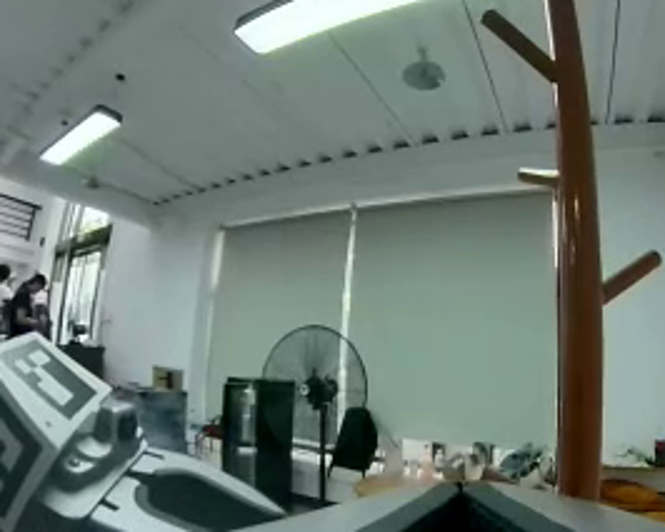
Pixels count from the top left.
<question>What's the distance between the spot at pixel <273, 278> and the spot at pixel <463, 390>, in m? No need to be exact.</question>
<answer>2.0 metres</answer>
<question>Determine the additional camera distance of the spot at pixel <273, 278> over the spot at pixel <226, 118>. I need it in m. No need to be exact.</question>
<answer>0.8 metres</answer>
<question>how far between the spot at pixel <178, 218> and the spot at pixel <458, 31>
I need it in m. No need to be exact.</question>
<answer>3.7 metres</answer>
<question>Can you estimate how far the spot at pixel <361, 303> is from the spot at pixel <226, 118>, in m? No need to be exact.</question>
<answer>1.7 metres</answer>
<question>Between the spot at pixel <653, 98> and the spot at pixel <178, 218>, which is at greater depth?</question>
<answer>the spot at pixel <178, 218></answer>
